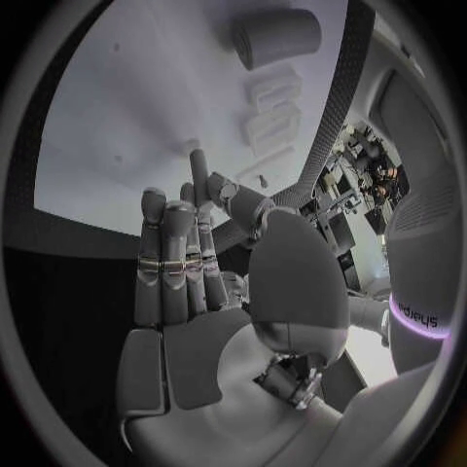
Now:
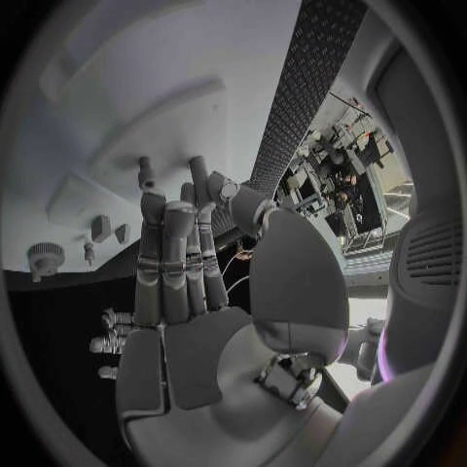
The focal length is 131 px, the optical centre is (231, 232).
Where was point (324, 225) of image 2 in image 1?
[363, 222]
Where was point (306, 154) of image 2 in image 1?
[342, 149]
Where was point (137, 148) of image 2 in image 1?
[258, 168]
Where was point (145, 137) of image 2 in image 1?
[263, 165]
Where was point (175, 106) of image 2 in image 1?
[276, 154]
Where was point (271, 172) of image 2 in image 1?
[310, 175]
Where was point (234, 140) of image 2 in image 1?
[293, 163]
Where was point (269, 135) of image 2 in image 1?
[309, 157]
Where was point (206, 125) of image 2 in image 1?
[284, 159]
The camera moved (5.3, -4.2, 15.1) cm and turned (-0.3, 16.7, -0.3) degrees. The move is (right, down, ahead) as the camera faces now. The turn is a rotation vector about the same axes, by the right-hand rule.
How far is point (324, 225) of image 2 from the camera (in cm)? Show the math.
Same point in image 1: (363, 222)
Lens distortion: too large to triangulate
Depth ≈ 262.1 cm
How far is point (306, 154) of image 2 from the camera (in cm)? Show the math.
Same point in image 1: (342, 149)
Lens distortion: too large to triangulate
Depth ≈ 192.5 cm
